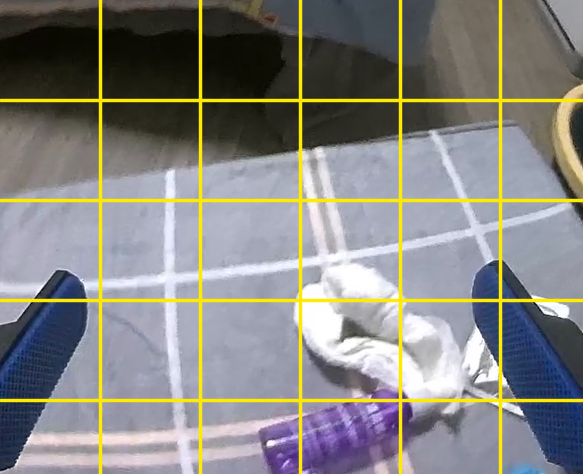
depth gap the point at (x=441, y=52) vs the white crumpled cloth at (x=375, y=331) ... 61.0 centimetres.
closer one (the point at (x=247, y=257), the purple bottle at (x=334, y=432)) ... The purple bottle at (x=334, y=432).
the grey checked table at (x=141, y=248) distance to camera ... 36.0 centimetres.
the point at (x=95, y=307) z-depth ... 32.9 centimetres.
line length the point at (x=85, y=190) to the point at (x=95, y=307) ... 11.2 centimetres.
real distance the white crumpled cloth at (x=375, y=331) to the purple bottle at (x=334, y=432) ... 8.0 centimetres.
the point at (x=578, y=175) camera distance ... 37.4 centimetres.
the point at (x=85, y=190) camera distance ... 38.5 centimetres.
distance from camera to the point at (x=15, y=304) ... 32.0 centimetres.
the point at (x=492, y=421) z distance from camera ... 29.4 centimetres.
